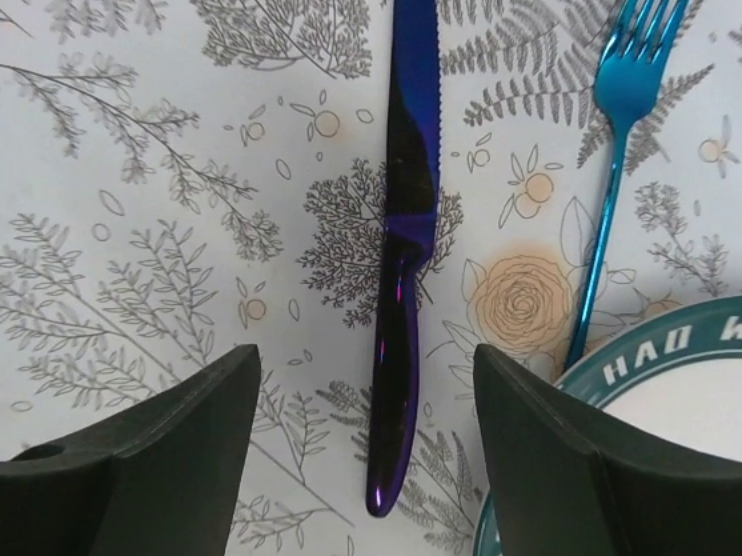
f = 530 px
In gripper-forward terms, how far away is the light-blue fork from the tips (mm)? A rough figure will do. 106
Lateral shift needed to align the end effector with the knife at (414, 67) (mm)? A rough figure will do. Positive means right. 17
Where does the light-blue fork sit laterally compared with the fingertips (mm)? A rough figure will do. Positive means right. 98
